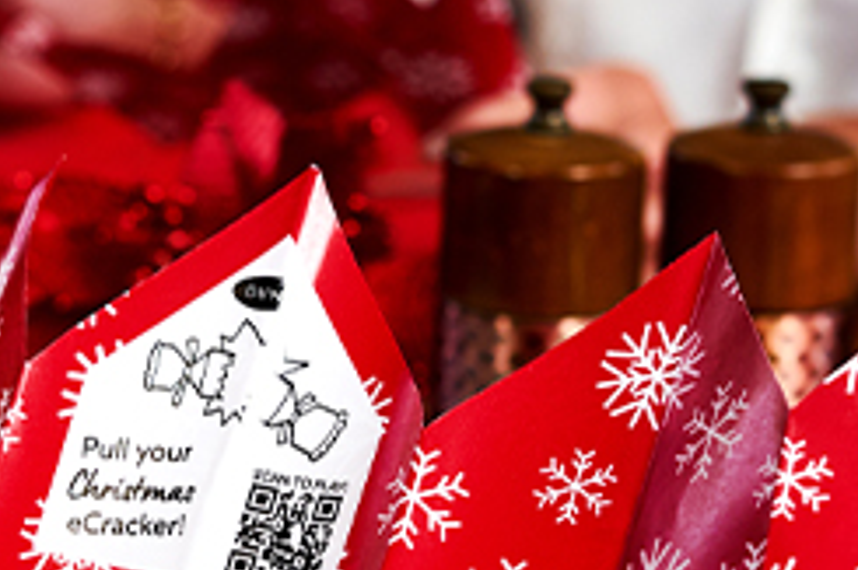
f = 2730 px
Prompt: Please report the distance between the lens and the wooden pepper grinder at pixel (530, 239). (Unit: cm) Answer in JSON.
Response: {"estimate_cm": 73.8}

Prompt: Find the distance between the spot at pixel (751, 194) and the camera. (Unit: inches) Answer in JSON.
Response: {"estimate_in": 28.9}

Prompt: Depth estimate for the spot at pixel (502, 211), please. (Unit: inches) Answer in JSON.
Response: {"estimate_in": 29.1}

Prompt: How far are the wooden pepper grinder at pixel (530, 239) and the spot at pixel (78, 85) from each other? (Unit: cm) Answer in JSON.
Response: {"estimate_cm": 42.0}

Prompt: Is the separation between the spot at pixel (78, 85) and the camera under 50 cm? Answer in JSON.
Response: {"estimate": false}

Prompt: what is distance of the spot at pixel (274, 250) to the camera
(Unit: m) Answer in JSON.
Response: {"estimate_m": 0.569}

